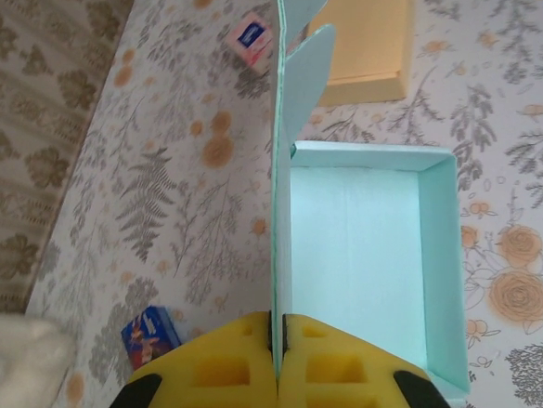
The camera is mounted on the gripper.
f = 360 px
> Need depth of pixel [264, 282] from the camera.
37.1 centimetres.
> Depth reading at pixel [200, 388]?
5.9 centimetres.
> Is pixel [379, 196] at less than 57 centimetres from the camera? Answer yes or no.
Yes.
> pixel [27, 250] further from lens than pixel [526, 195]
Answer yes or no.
Yes.
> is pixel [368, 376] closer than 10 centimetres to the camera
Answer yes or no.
Yes.
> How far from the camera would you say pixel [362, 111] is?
38.2 centimetres.
